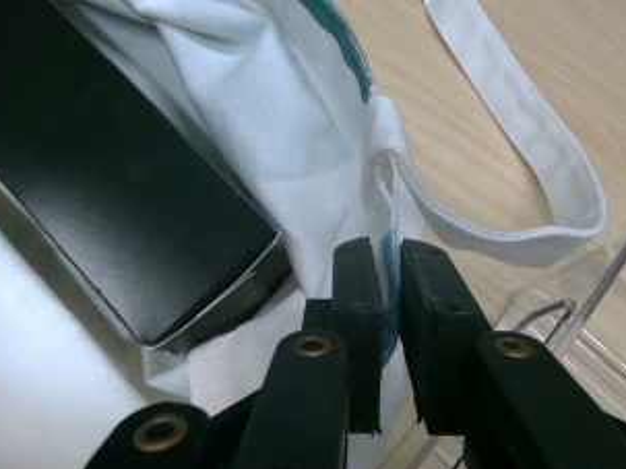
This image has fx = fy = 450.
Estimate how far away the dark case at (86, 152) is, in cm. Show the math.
Physical size ≈ 4.9 cm
Endpoints: (27, 211), (143, 96)
Size in pixels = sqrt((143 - 27)^2 + (211 - 96)^2) = 163 px
Distance from the camera = focal length * physical size / size in pixels = 450 * 4.9 / 163 = 13.5 cm
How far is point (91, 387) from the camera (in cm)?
13.5
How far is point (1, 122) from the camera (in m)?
0.14
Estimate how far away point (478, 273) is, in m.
0.20
